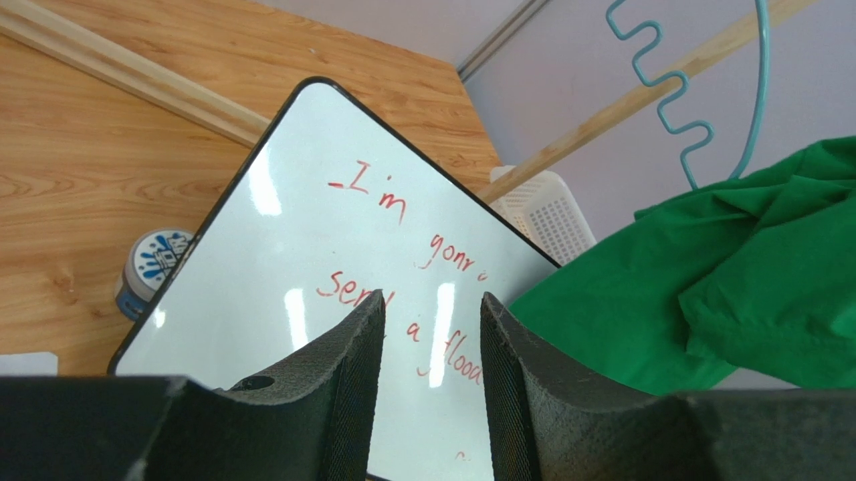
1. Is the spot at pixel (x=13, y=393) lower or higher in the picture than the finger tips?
lower
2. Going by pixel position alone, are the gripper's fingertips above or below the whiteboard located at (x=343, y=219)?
below
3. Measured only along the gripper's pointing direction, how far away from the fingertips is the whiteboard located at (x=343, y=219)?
about 18.1 cm
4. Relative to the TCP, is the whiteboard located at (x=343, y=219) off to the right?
no
